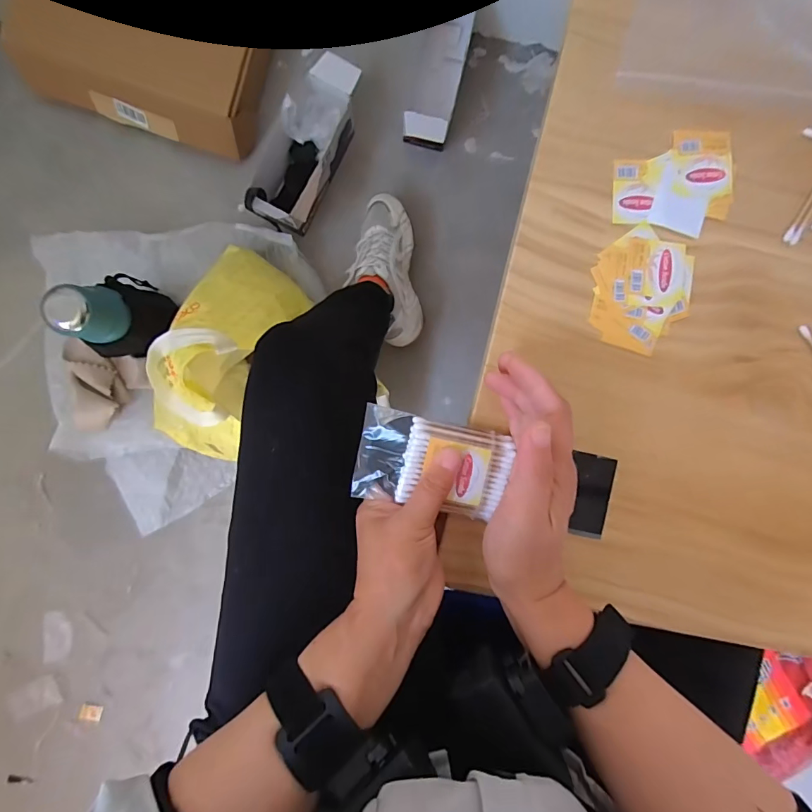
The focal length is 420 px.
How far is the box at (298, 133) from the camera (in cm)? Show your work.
Edge pixels: (342, 58), (274, 226)
Physical span ≈ 30.2 cm
Span in pixels = √((342 − 274)² + (226 − 58)²) = 181 px
Depth = focal length × physical span / span in pixels = 420 × 30.2 / 181 = 70.1 cm
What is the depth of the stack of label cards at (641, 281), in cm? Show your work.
Edge pixels: (643, 223), (642, 355)
Physical span ≈ 9.3 cm
Span in pixels = √((643 − 642)² + (355 − 223)²) = 132 px
Depth = focal length × physical span / span in pixels = 420 × 9.3 / 132 = 29.6 cm
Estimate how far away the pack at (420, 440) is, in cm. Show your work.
Edge pixels: (358, 447), (509, 477)
Physical span ≈ 10.5 cm
Span in pixels = √((509 − 358)² + (477 − 447)²) = 154 px
Depth = focal length × physical span / span in pixels = 420 × 10.5 / 154 = 28.6 cm
